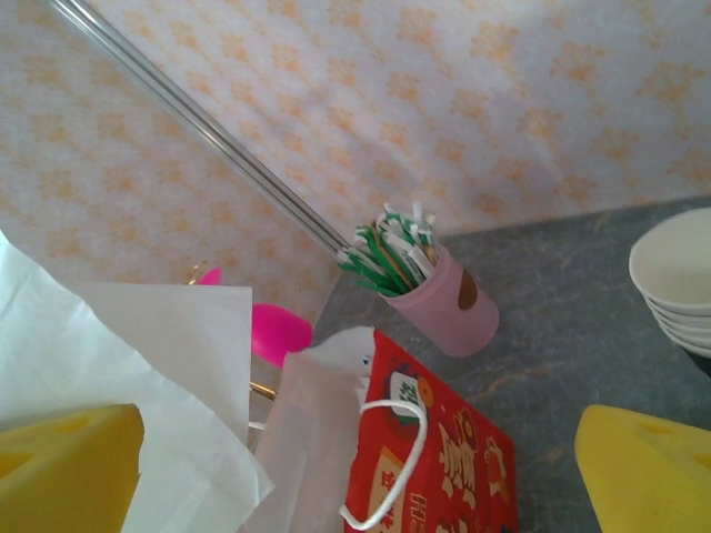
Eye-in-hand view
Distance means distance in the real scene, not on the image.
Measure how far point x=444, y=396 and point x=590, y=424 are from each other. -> approx. 13.0 inches
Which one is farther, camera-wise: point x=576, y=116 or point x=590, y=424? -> point x=576, y=116
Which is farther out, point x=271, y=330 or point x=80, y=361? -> point x=271, y=330
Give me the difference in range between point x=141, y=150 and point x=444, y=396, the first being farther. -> approx. 15.3 inches
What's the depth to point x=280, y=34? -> approx. 24.3 inches
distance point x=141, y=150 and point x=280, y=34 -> approx. 14.1 inches
